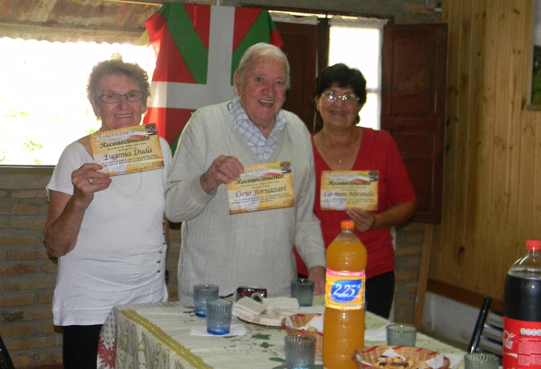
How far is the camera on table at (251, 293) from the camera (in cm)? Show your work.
Opposite edges: (236, 293), (267, 294)
Physical span ≈ 10.5 cm
Span in pixels = √((267 − 236)² + (294 − 293)²) = 31 px
Focal length ≈ 680 px
Depth = focal length × physical span / span in pixels = 680 × 10.5 / 31 = 230.3 cm
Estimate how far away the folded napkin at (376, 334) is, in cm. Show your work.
Opposite edges: (364, 333), (386, 333)
Physical span ≈ 6.5 cm
Span in pixels = 386 − 364 = 22 px
Depth = focal length × physical span / span in pixels = 680 × 6.5 / 22 = 200.9 cm
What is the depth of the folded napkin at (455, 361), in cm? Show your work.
Opposite edges: (444, 355), (463, 355)
Physical span ≈ 5.1 cm
Span in pixels = 463 − 444 = 19 px
Depth = focal length × physical span / span in pixels = 680 × 5.1 / 19 = 182.5 cm
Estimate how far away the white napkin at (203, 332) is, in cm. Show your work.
Opposite edges: (190, 332), (246, 329)
Physical span ≈ 16.7 cm
Span in pixels = √((246 − 190)² + (332 − 329)²) = 56 px
Depth = focal length × physical span / span in pixels = 680 × 16.7 / 56 = 202.8 cm
